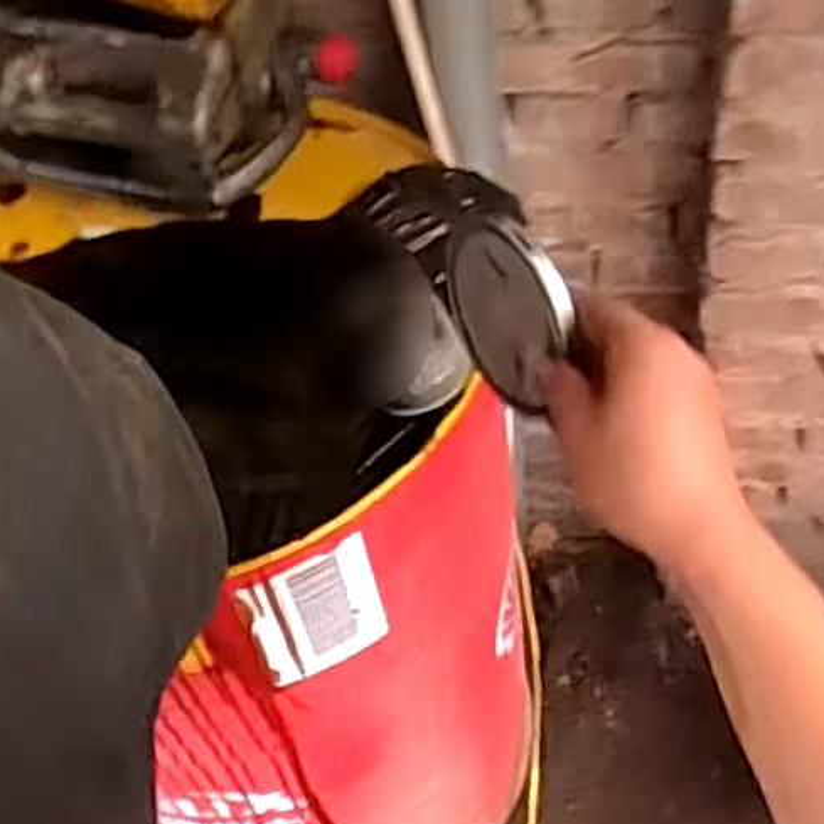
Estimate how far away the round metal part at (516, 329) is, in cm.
52.5
